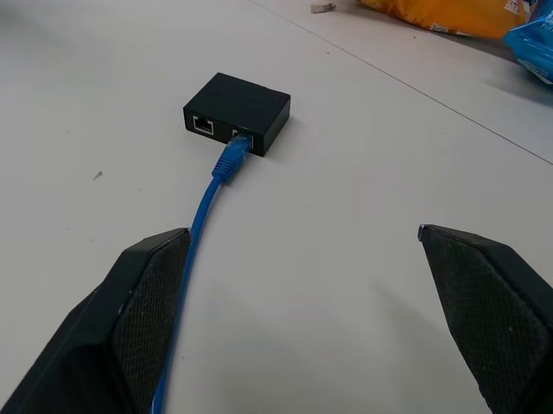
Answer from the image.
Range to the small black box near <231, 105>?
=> Looks like 207 millimeters.
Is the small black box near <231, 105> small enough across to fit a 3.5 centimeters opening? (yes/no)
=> no
